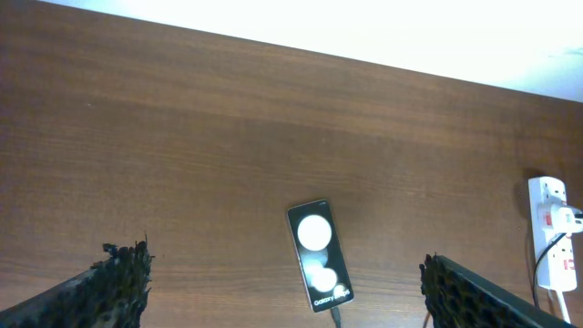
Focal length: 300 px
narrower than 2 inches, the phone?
no

